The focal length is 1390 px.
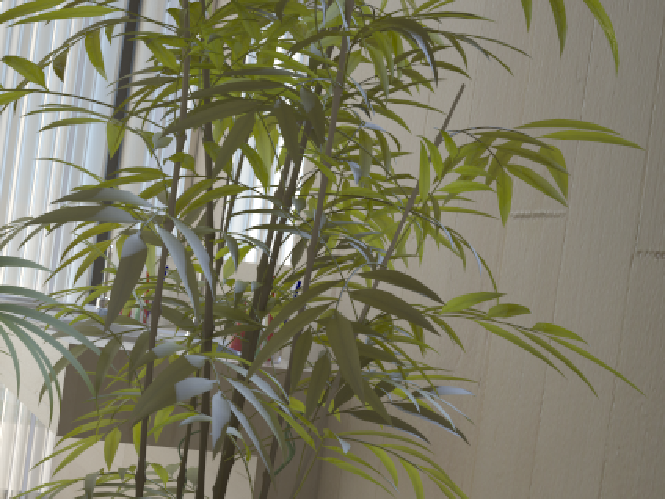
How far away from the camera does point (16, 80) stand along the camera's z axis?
197 inches

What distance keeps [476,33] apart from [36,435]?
3.18m

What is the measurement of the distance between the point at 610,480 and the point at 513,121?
0.63 metres

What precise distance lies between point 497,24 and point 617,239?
1.85 feet

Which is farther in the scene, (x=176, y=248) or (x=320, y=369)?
(x=320, y=369)

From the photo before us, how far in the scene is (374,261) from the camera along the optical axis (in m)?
1.47

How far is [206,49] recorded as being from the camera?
4.59 feet

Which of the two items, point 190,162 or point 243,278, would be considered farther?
point 243,278

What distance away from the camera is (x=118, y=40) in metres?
5.08

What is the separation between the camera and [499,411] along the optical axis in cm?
208

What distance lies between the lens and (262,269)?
160 cm

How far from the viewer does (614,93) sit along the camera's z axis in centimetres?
190

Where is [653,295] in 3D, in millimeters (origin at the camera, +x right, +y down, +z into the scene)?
(394, 58, 1742)

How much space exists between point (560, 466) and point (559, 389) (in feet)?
0.35

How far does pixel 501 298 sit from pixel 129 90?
3326mm

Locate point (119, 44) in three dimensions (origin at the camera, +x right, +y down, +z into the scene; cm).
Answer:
(-78, -75, 507)

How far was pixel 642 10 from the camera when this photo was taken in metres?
1.86

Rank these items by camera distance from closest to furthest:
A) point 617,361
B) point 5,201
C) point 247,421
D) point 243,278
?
point 247,421, point 617,361, point 243,278, point 5,201

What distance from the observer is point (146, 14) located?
16.7 feet

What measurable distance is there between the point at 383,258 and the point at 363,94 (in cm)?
18

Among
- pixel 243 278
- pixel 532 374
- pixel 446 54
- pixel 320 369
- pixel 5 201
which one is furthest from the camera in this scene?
pixel 5 201

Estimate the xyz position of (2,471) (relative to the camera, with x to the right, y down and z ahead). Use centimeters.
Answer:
(-121, 81, 498)

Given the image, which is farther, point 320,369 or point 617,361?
point 617,361
